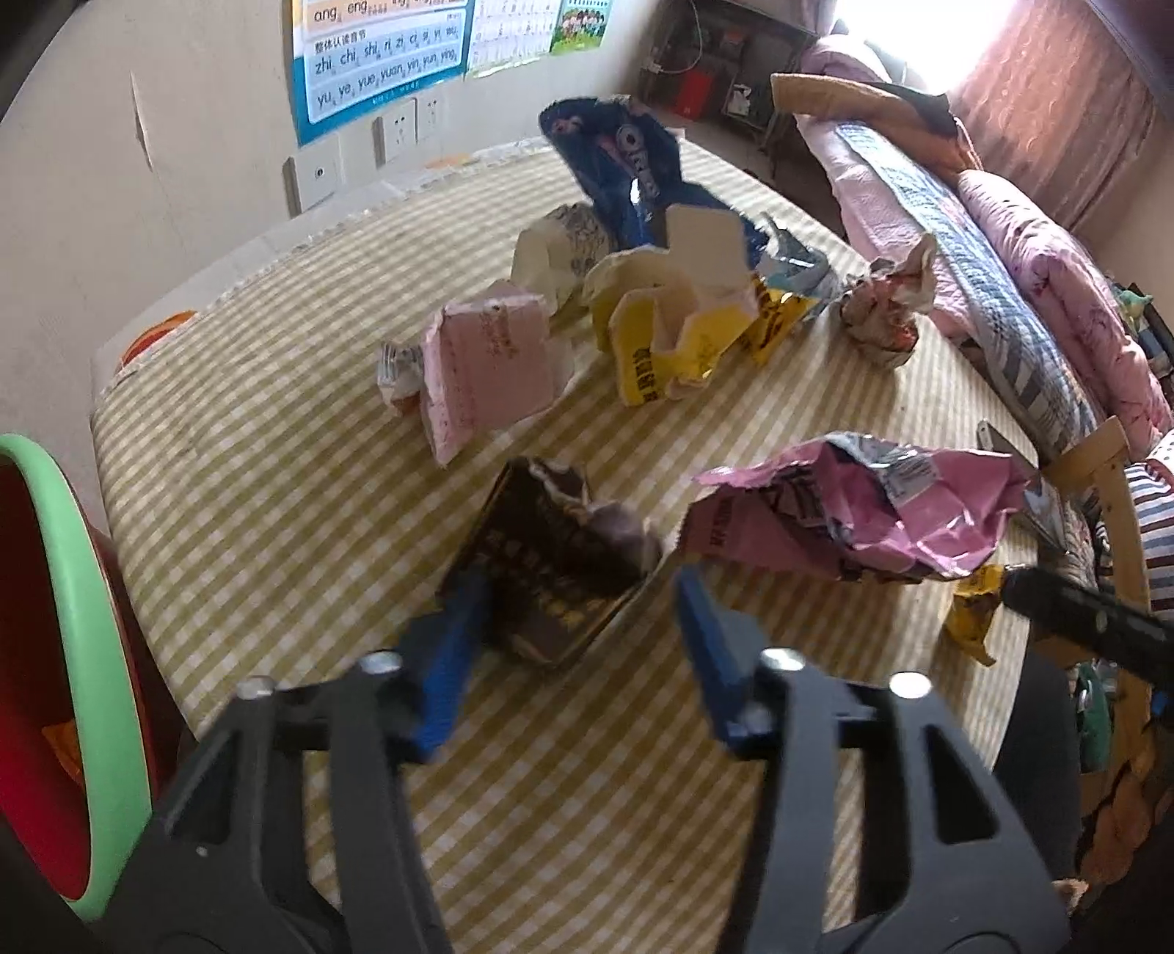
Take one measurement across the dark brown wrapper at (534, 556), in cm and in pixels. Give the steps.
Real size ≈ 4.6 cm
Edges: (479, 514), (614, 617)
Size in the image = √((614 − 479)² + (617 − 514)²) = 170 px
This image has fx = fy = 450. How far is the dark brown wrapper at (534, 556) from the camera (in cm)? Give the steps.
Distance from the camera = focal length × real size / size in the image = 450 × 4.6 / 170 = 12.2 cm
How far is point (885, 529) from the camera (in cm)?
11.5
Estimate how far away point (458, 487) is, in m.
0.154
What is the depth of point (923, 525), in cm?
11.3
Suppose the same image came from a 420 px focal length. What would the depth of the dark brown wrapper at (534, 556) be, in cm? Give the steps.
Distance from the camera = focal length × real size / size in the image = 420 × 4.6 / 170 = 11.4 cm
